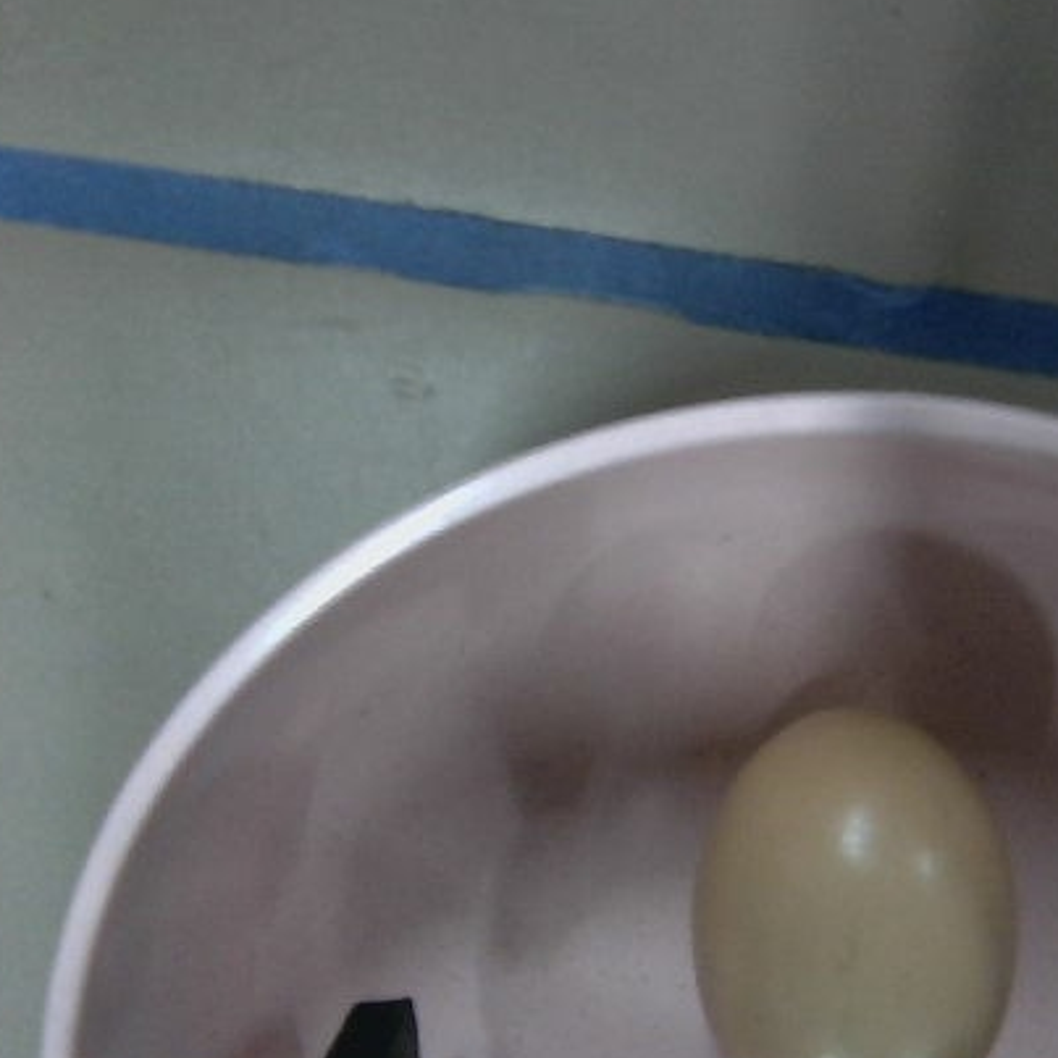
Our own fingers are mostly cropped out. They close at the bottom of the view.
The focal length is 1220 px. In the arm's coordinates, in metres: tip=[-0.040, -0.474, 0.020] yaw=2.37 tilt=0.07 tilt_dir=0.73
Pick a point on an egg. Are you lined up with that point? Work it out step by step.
Egg: at (857, 933)
Where the gripper would land: (776, 1029)
Offset right in the picture ≈ 0.009 m
Offset up in the picture ≈ 0.018 m
Picture right, in the arm's axes = (cos(yaw), sin(yaw)) = (cos(2.37), sin(2.37)) = (-0.717, 0.697)
Picture up, in the arm's axes = (-sin(yaw), cos(yaw)) = (-0.697, -0.717)
Move = offset right × picture right + offset up × picture up = 0.009 × (-0.717, 0.697) + 0.018 × (-0.697, -0.717) = (-0.019, -0.007) m
Target = tip + move = (-0.040, -0.474) + (-0.019, -0.007) = (-0.059, -0.481) m
Length of the move = √((-0.019)² + (-0.007)²) = 0.02025 m
Lined up (within 0.02 m)? 0.02025 ≥ 0.02, so no
